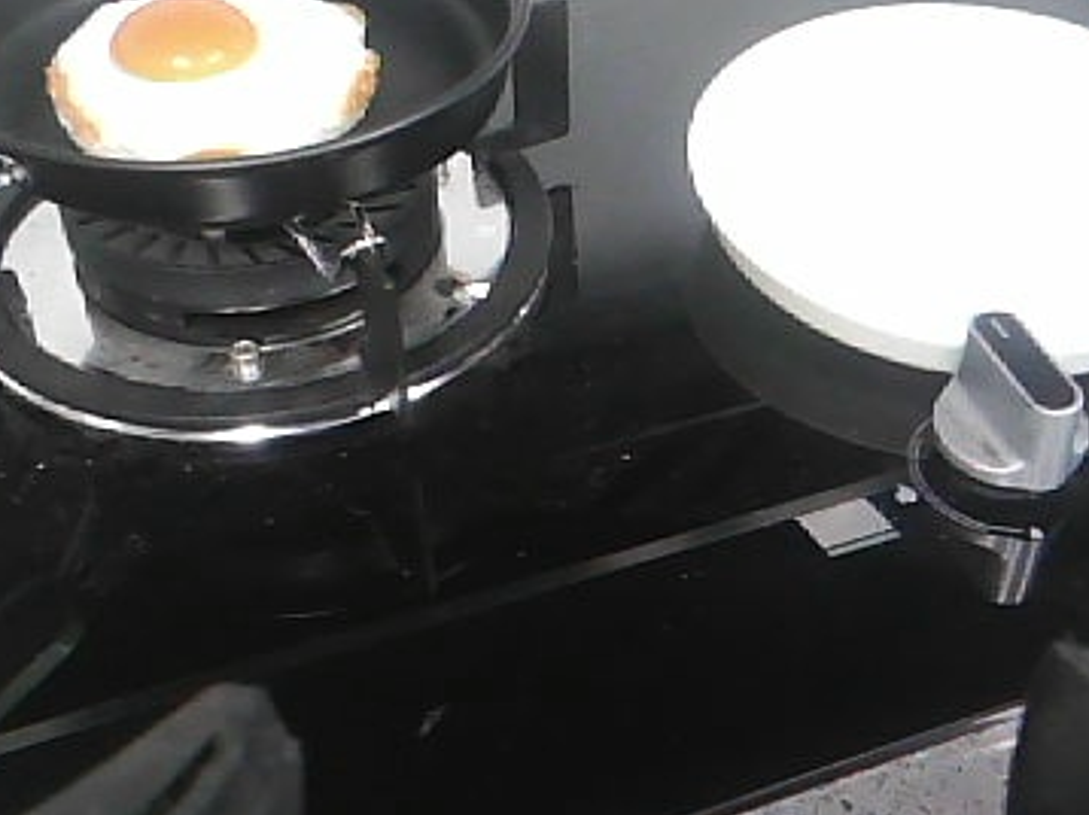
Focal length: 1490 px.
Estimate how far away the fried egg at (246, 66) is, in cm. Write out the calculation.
Physical span ≈ 9.0 cm
Edge pixels: (50, 66), (378, 66)
Span in the image = 378 − 50 = 328 px
Distance = focal length × physical span / span in the image = 1490 × 9.0 / 328 = 40.9 cm
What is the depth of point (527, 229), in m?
0.473
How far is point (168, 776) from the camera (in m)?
0.094
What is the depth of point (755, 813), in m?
0.332
